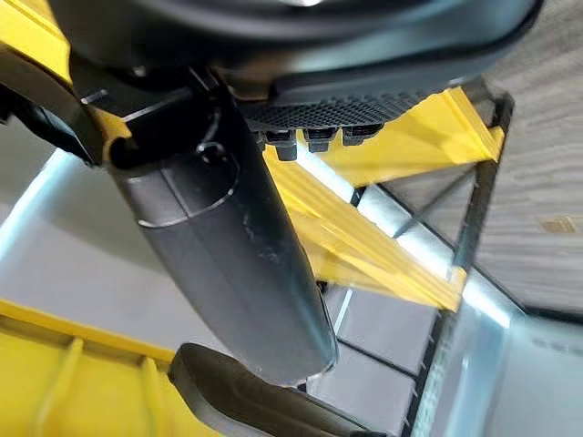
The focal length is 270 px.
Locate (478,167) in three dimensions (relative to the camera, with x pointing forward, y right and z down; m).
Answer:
(0.685, 0.468, -0.151)

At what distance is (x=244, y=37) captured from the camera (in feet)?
0.140

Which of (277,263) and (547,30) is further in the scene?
(547,30)

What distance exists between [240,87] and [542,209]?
4.590ft

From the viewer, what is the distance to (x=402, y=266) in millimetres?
500

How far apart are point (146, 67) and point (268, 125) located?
0.106 ft

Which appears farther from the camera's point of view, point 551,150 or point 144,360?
point 551,150

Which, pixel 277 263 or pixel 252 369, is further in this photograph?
pixel 252 369

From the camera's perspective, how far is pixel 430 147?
72.1cm

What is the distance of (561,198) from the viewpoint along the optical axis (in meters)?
0.967

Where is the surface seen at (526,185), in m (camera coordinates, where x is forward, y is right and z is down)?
(0.974, 0.834, -0.151)

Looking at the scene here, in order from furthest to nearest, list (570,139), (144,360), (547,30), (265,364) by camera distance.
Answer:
1. (570,139)
2. (547,30)
3. (144,360)
4. (265,364)

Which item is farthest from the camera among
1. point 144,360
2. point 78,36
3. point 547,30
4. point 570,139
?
point 570,139

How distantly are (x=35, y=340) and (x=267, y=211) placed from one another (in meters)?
0.465

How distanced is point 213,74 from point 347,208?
381mm

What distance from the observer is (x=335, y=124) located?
7.6 cm

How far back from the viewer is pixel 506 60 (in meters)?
0.638

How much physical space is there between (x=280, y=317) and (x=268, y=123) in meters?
0.053

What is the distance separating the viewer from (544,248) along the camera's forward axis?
4.180 feet

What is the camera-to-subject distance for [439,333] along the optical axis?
1.970 feet

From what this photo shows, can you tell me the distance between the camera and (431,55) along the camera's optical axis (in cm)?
4.6

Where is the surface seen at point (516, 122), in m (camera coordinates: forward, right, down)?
(0.773, 0.635, -0.297)

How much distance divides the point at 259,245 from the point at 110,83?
0.041 meters
